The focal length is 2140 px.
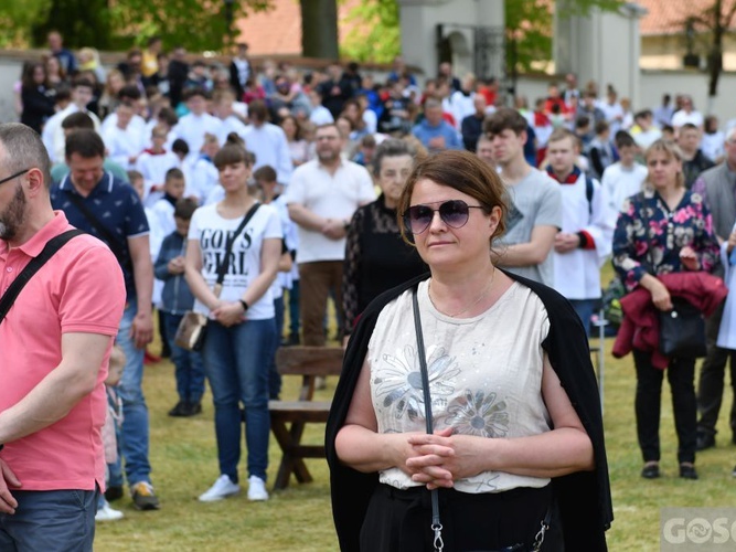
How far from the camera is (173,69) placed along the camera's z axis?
3286 centimetres

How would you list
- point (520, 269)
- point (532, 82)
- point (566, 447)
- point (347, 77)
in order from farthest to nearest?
point (532, 82) → point (347, 77) → point (520, 269) → point (566, 447)

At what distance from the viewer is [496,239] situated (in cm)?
643

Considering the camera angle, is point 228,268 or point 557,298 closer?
point 557,298

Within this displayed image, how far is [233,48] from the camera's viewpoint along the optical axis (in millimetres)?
50194

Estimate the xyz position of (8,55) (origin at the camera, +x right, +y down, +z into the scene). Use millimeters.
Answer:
(-5603, -3429, 33451)

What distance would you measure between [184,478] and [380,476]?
333 inches

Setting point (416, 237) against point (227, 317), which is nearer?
point (416, 237)

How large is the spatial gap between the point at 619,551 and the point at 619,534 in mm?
496

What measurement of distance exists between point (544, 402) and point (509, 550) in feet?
1.39

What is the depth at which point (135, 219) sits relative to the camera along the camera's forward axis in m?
12.2

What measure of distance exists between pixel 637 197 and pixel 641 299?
0.66 meters

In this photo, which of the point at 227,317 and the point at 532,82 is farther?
the point at 532,82

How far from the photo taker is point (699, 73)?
73.5 metres

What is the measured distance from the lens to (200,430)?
668 inches

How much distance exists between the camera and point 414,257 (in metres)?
11.6

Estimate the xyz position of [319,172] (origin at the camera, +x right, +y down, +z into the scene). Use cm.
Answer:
(-42, -90, 1864)

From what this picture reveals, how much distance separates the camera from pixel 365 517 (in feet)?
20.4

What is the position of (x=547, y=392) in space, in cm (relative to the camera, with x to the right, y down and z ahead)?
(50, 32, 594)

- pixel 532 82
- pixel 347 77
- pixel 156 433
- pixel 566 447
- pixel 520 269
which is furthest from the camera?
pixel 532 82

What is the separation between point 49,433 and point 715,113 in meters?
69.1

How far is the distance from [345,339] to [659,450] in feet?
6.97

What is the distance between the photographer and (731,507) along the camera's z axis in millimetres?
12028
